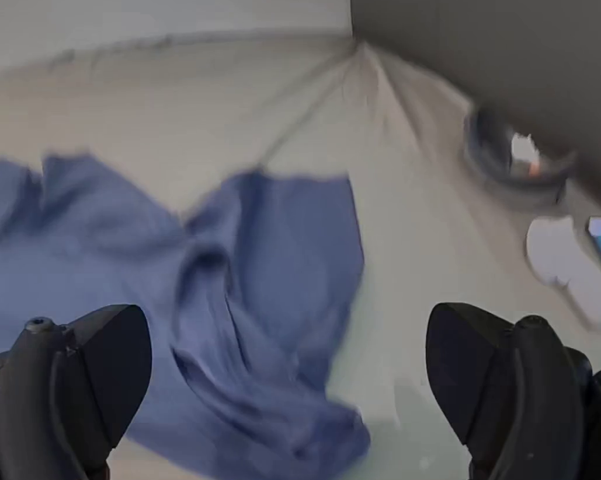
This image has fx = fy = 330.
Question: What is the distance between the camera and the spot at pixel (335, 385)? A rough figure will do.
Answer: It's about 24 cm away.

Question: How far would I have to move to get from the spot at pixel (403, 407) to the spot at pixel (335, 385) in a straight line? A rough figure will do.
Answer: ~5 cm

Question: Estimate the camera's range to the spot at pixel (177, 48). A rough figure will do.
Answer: 105 cm from the camera.

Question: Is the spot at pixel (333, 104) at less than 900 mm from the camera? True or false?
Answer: true

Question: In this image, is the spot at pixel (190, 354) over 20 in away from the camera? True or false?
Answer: false

